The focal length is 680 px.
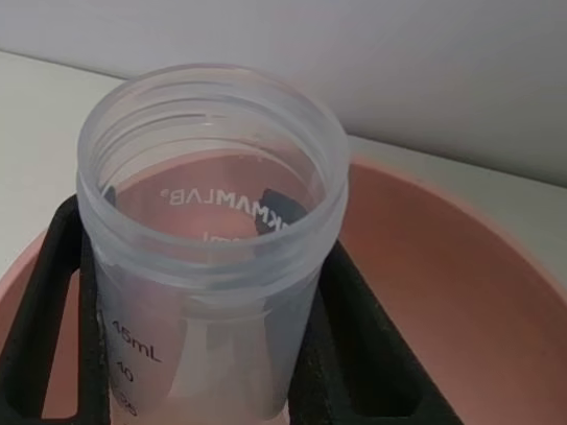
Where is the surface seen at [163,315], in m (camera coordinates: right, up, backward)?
(-0.017, -0.014, -0.092)

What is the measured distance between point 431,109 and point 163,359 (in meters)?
0.183

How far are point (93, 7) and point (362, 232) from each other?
12.2 cm

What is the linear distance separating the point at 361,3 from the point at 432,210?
0.244 feet

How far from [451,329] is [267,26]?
0.365ft

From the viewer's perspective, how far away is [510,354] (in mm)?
183

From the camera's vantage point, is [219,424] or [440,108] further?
[440,108]

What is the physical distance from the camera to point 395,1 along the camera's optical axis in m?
0.214

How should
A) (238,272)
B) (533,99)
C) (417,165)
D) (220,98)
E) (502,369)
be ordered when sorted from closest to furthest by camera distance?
(238,272)
(220,98)
(502,369)
(533,99)
(417,165)

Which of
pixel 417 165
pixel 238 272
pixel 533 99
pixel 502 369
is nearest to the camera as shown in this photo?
pixel 238 272

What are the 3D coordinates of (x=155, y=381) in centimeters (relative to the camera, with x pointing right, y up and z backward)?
(-2.0, -2.6, -10.1)

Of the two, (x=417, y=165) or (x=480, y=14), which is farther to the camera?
(x=417, y=165)

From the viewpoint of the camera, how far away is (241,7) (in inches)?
8.75

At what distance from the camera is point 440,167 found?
0.278 metres

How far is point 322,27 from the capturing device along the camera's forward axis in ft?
0.743

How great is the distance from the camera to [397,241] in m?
0.189

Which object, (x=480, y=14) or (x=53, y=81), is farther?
(x=53, y=81)

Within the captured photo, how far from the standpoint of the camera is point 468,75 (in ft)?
0.787

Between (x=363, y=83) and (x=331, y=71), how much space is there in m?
0.012

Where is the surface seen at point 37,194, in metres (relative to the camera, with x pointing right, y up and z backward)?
(-0.090, 0.007, -0.235)

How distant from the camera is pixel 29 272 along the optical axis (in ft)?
0.483

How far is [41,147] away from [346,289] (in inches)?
6.91

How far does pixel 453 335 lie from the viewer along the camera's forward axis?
193 millimetres
